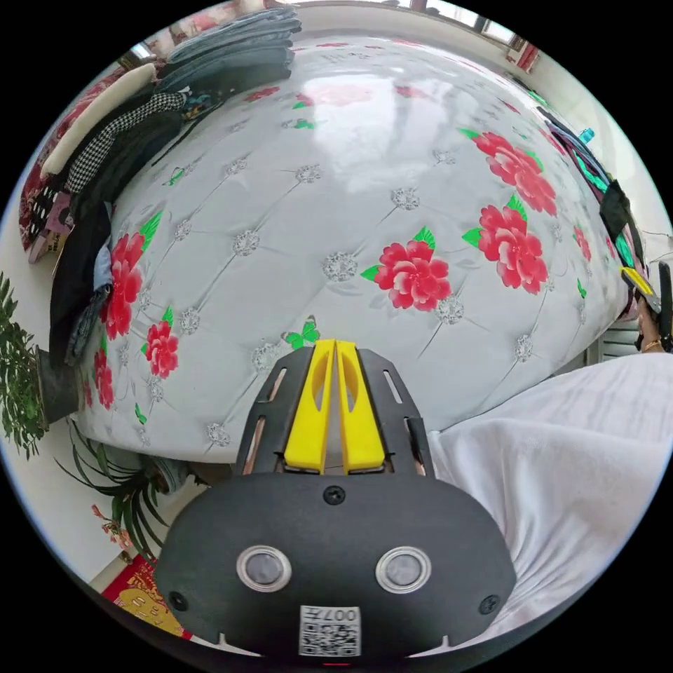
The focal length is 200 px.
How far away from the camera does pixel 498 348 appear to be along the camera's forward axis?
7.13 inches

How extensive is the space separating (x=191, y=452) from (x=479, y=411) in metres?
0.381

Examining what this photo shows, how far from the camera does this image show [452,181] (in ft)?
0.601

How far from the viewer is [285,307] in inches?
7.75

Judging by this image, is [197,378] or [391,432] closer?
[391,432]

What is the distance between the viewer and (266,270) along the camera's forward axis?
198mm

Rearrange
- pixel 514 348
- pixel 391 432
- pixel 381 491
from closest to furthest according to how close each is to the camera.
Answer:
pixel 381 491 < pixel 391 432 < pixel 514 348

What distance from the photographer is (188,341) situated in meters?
0.204

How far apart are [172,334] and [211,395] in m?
0.099

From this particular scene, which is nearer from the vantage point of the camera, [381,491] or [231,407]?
[381,491]

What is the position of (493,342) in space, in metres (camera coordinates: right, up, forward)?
(0.175, -0.001, 0.181)

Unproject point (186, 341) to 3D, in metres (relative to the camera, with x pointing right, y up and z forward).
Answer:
(-0.190, -0.001, 0.204)

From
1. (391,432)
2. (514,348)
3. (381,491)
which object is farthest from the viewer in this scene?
(514,348)

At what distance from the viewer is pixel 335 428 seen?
18.9 cm

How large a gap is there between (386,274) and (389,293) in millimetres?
20

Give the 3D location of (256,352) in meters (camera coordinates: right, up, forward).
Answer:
(-0.085, -0.011, 0.197)

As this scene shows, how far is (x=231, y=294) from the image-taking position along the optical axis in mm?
201

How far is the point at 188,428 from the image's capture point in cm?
20.2

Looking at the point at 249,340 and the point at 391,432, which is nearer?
the point at 391,432

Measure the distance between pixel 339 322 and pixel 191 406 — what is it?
212 mm

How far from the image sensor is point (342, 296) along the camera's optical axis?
0.635 ft

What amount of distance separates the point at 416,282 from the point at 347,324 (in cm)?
8.4

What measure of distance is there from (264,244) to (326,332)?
123 mm
